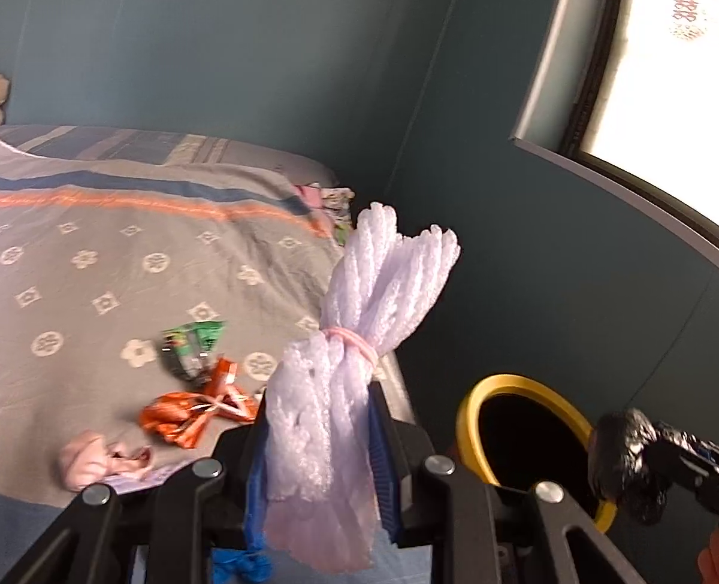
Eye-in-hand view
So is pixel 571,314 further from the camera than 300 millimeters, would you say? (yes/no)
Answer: yes
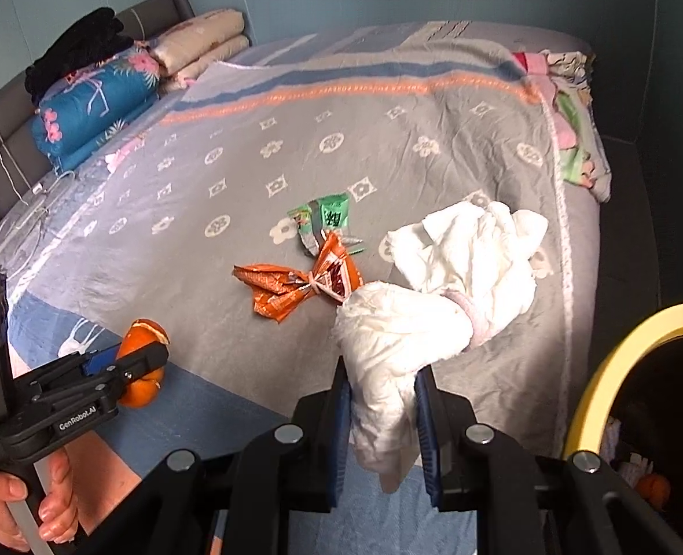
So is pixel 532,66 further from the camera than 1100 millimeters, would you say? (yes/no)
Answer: no
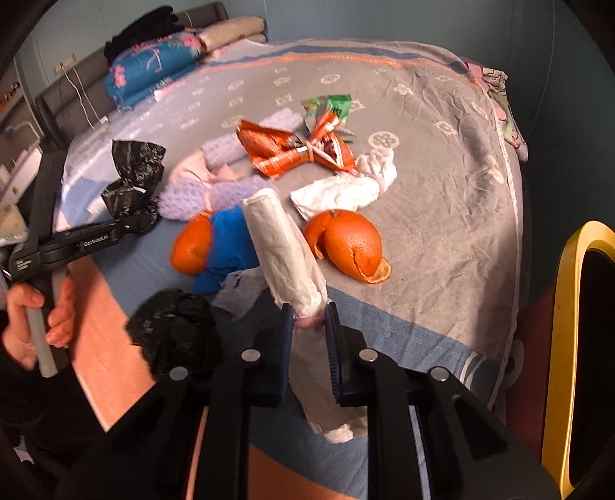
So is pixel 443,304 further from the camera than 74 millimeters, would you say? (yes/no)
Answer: yes
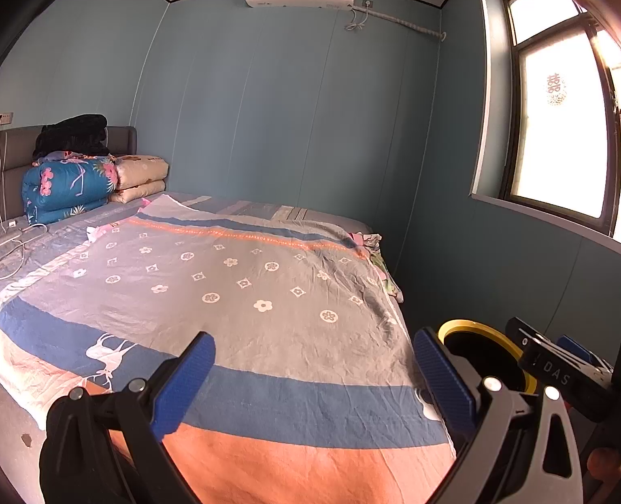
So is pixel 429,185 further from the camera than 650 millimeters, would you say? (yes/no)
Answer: yes
